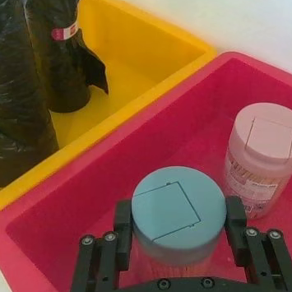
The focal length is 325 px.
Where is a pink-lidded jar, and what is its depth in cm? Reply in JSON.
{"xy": [267, 155], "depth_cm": 19.3}
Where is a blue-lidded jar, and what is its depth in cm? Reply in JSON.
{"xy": [177, 214], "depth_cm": 15.9}
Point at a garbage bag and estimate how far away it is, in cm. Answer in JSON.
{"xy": [1, 99], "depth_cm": 21.2}
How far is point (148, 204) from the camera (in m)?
0.162
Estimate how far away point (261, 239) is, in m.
0.146
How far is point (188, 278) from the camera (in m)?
0.103
